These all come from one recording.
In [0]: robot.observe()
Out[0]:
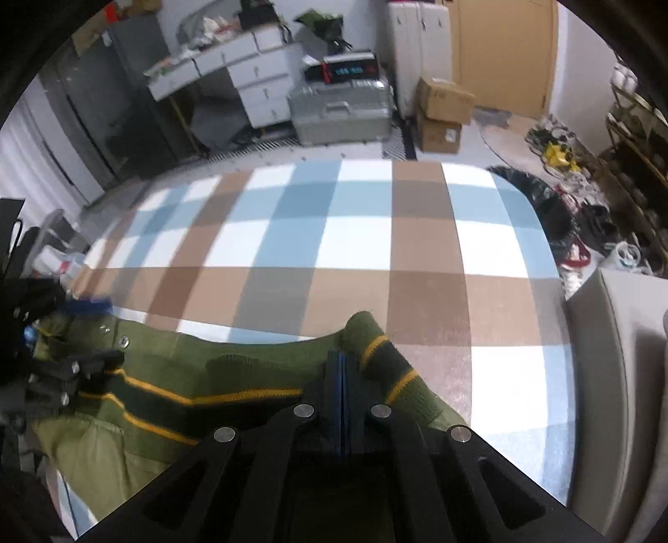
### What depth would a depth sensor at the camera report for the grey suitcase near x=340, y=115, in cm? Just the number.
91.2

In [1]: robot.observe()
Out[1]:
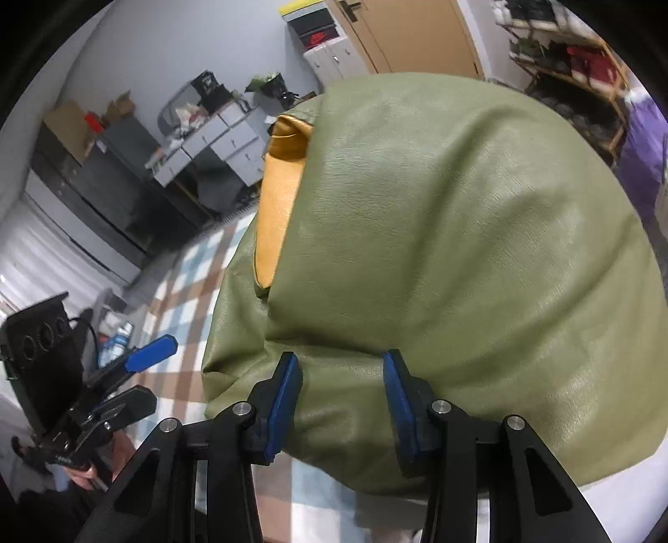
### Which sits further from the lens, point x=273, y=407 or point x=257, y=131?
point x=257, y=131

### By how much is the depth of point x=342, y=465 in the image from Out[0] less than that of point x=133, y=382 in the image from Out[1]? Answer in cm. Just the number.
43.3

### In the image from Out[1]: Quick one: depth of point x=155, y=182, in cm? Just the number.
145.9

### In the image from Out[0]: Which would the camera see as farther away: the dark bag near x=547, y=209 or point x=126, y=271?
dark bag near x=547, y=209

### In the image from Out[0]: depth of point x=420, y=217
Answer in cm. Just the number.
23.0

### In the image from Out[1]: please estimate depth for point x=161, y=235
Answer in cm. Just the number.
177.1

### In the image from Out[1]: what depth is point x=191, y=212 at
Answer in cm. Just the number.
172.7

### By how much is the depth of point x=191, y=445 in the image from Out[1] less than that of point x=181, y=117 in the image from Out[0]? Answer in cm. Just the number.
106.7

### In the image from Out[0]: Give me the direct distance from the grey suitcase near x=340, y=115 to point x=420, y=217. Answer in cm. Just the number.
93.9

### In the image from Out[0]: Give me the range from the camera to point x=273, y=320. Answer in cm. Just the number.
19.9

